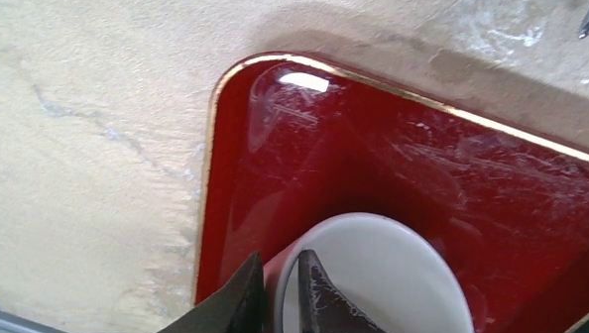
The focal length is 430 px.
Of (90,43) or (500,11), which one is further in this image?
(90,43)

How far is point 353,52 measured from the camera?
0.151m

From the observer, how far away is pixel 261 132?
178 millimetres

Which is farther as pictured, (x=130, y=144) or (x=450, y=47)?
(x=130, y=144)

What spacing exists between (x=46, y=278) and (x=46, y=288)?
0.050 ft

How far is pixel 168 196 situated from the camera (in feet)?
0.723

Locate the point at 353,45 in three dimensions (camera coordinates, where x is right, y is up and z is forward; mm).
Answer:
(21, 42, 150)

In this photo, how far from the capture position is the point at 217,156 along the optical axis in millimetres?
172

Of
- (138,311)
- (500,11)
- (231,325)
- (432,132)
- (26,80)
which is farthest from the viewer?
(138,311)

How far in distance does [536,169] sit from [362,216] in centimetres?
6.7

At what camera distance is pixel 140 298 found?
289 mm

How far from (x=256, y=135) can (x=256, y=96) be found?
0.74 inches

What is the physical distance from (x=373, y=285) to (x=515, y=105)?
8.3cm

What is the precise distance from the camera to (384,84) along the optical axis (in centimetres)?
14.0

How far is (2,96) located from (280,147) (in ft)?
0.464

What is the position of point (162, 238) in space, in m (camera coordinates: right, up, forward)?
(-0.075, -0.041, 0.243)

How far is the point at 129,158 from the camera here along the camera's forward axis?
212mm

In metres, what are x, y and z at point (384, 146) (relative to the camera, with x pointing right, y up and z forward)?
(0.035, 0.008, 0.167)

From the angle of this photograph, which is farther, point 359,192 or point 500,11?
point 359,192

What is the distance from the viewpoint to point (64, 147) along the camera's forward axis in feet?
0.720

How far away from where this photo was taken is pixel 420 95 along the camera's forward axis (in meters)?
0.139

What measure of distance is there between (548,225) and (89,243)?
250 mm

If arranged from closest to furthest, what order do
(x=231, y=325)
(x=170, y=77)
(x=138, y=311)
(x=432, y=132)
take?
(x=231, y=325) < (x=432, y=132) < (x=170, y=77) < (x=138, y=311)
